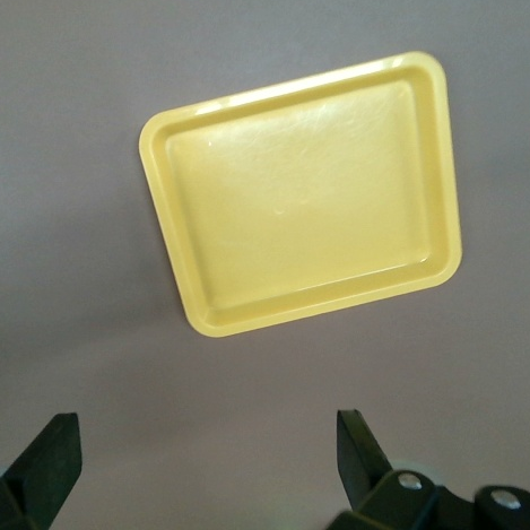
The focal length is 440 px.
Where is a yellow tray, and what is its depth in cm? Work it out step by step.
Location: (309, 191)
Edges: (162, 232), (453, 162)
Size in pixels = √((453 − 162)² + (232 − 162)²) = 299 px
Actual size ≈ 33.3 cm
Distance = focal length × actual size / size in pixels = 440 × 33.3 / 299 = 49.0 cm
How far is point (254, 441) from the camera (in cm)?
60.0
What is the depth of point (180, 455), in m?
0.60
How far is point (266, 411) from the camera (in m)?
0.59
